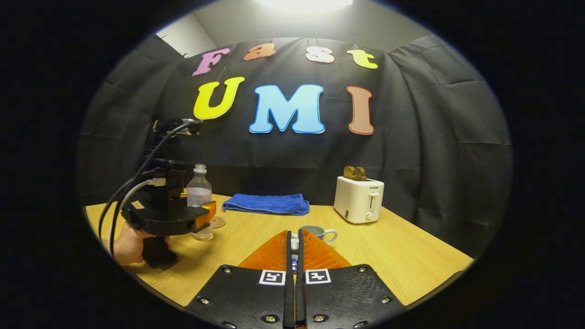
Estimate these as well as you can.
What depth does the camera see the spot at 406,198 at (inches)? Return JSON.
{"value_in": 22.6}

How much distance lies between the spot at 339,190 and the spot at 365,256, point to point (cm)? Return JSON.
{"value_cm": 35.1}

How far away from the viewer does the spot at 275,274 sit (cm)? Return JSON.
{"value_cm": 6.3}

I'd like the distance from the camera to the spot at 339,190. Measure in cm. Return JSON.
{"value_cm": 57.5}

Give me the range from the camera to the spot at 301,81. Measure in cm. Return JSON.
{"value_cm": 63.6}

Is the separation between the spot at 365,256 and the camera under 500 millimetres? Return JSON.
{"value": true}

